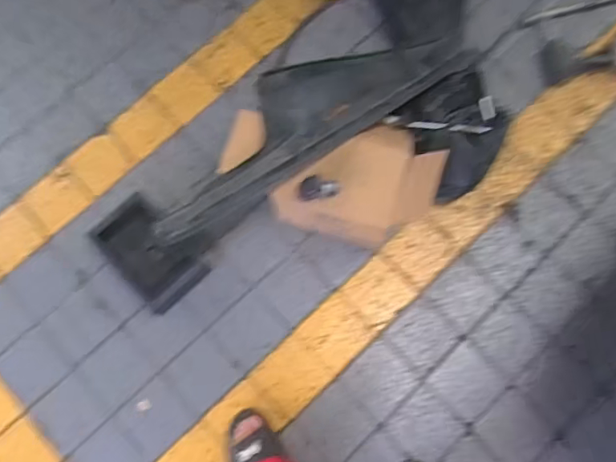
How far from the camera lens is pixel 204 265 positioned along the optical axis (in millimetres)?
1368

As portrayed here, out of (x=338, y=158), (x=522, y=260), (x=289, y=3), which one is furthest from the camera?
(x=289, y=3)

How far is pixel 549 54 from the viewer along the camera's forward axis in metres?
1.607

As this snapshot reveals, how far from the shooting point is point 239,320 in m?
1.363

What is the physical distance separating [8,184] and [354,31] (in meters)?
1.072

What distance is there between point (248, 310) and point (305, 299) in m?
0.149

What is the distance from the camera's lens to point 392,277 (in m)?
1.389

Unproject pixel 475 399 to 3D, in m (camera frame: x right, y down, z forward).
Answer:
(0.412, 0.416, 1.320)

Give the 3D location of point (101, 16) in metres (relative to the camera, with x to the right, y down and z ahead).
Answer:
(-0.601, -0.624, 1.544)

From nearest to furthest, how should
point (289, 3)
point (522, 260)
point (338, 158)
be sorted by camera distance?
point (338, 158)
point (522, 260)
point (289, 3)

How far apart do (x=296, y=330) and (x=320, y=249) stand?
214 millimetres

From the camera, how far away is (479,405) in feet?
4.327

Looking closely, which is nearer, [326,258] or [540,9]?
[326,258]

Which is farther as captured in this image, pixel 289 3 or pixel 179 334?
pixel 289 3

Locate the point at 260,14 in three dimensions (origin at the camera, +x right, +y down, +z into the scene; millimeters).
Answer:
(-142, -642, 1588)

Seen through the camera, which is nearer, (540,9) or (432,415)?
(432,415)

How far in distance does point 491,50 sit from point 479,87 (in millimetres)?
179

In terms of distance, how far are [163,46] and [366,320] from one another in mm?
967

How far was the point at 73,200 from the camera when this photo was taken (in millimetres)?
1436

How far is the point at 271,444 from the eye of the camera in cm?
125.9

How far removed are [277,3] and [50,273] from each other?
0.999m

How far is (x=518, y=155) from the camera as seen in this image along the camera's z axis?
1511 millimetres

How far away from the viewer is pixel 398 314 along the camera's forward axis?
1.369 m
